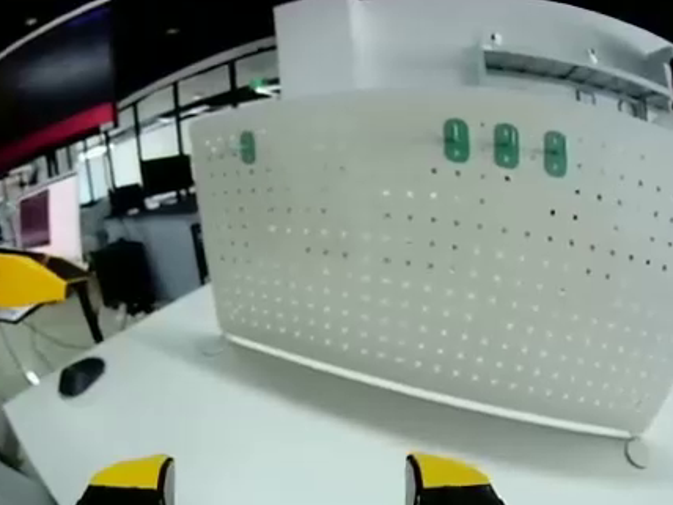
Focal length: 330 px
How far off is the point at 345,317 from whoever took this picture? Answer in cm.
Maybe 42.9 cm.
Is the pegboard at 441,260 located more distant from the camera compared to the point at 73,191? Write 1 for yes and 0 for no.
0
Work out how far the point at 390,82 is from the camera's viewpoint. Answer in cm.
I'd estimate 255.5 cm.
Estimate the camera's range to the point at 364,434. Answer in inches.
That's 13.6 in.
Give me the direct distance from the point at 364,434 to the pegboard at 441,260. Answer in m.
0.217 m
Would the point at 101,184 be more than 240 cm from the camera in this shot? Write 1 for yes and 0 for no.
1
